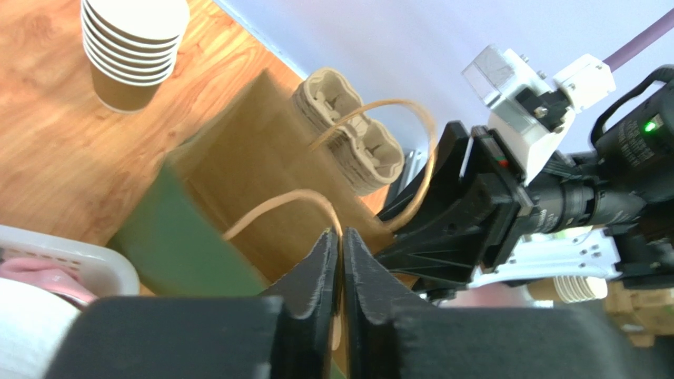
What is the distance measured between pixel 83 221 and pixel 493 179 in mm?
423

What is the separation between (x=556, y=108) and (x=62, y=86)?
51.8cm

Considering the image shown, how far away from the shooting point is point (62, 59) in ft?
1.387

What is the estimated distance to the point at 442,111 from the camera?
2.297 feet

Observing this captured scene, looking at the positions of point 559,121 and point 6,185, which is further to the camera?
point 6,185

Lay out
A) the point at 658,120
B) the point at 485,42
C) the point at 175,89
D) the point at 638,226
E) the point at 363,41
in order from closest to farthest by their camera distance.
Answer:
the point at 658,120 < the point at 638,226 < the point at 175,89 < the point at 485,42 < the point at 363,41

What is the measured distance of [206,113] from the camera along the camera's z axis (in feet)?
1.693

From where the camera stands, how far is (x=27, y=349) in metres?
0.218

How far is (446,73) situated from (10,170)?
0.641 metres

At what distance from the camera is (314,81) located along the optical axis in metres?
0.531

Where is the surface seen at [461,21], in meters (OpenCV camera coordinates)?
(0.195, -0.279, 0.553)

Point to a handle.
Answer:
(277, 203)

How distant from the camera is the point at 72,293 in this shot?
0.855 ft

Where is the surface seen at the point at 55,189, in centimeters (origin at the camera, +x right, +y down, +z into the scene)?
(-31.9, -0.3, 37.6)

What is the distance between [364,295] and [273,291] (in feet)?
0.068

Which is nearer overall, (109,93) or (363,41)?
(109,93)

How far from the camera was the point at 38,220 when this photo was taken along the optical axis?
14.11 inches

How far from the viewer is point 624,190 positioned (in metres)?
0.212
